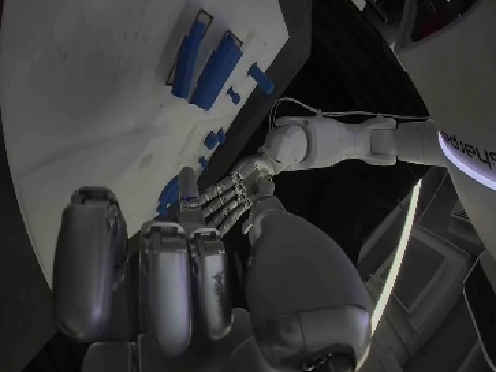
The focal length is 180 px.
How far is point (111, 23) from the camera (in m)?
0.071
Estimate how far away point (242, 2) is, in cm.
14.0
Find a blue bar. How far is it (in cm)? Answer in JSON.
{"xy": [189, 48], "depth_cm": 11.7}
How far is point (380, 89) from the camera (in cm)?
97.4
